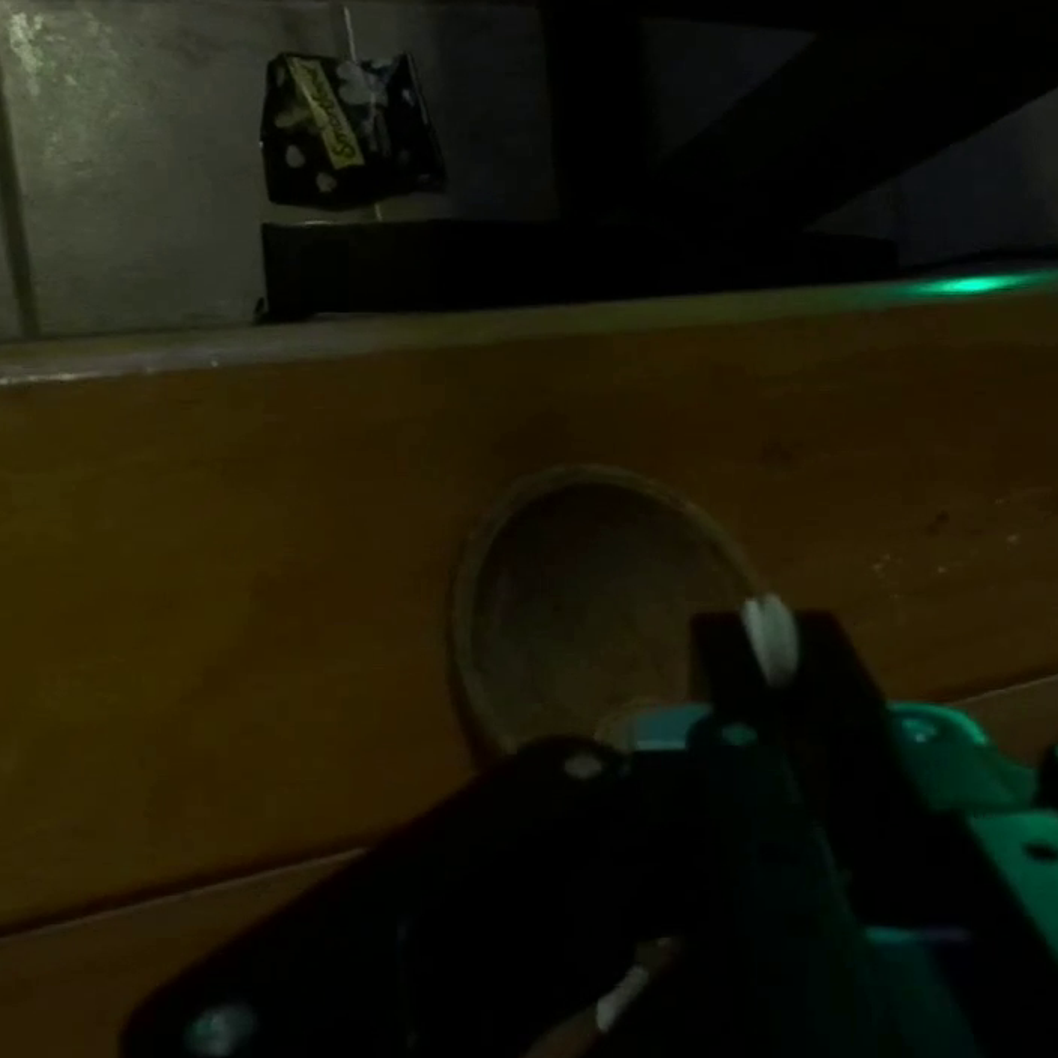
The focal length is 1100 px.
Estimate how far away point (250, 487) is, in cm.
17.5
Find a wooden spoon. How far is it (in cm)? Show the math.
Location: (579, 610)
Opposite edges: (448, 631), (751, 571)
Span in the image = √((751 − 448)² + (631 − 571)²) = 309 px
Actual span ≈ 5.3 cm
Depth = focal length × actual span ÷ span in the image = 1100 × 5.3 ÷ 309 = 18.9 cm
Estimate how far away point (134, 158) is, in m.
0.99
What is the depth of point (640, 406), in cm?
19.9
